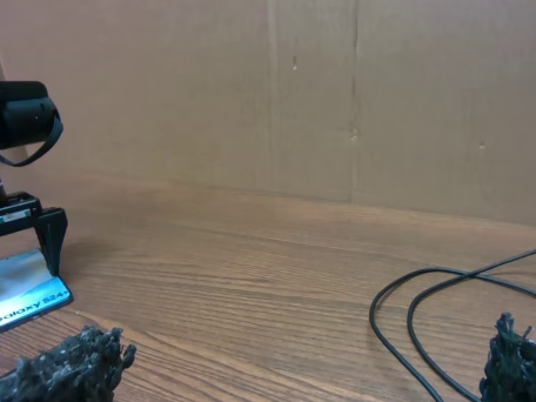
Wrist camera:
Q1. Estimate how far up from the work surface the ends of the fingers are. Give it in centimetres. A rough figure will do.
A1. roughly 19 centimeters

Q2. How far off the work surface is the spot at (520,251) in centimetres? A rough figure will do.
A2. roughly 0 centimeters

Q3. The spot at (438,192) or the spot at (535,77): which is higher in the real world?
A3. the spot at (535,77)

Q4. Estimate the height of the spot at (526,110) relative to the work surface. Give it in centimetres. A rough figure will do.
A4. roughly 17 centimeters

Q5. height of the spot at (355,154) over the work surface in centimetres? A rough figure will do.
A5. roughly 9 centimeters

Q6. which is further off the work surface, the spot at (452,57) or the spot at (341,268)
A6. the spot at (452,57)

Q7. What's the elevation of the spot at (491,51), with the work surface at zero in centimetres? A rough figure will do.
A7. roughly 24 centimeters

